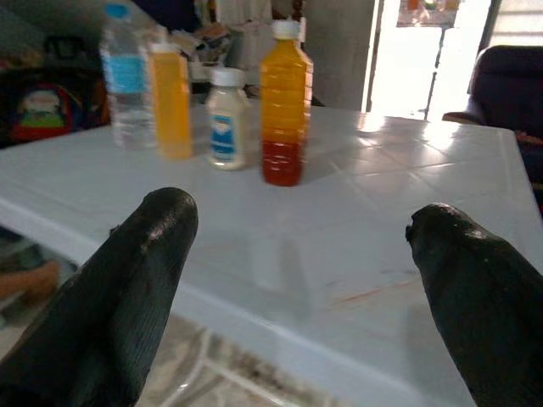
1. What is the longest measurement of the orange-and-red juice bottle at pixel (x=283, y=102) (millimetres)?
193 millimetres
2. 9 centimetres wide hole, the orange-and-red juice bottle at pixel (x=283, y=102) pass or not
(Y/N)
Y
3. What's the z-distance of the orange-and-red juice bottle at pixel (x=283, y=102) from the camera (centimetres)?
39.8 centimetres
